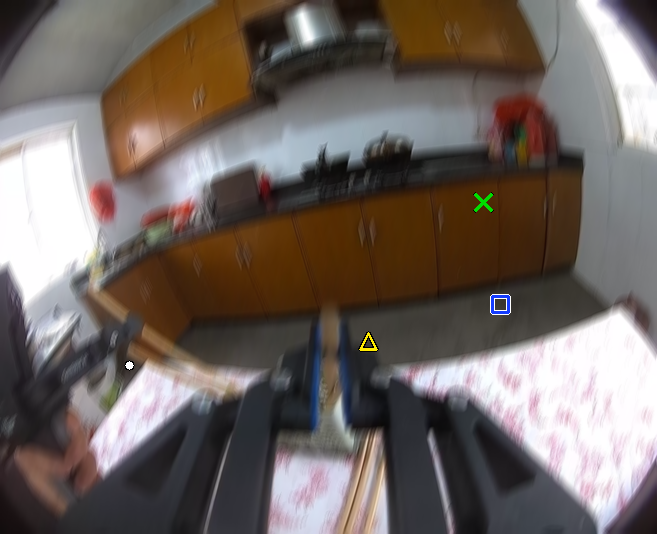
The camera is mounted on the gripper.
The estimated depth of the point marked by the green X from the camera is 1.14 m.
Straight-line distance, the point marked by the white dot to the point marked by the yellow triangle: 1.73 m.
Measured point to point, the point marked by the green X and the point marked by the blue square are 0.62 m apart.
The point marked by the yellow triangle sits 1.33 m from the camera.
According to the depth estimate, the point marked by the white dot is 1.34 m from the camera.
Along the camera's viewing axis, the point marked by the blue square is 1.25 m out.
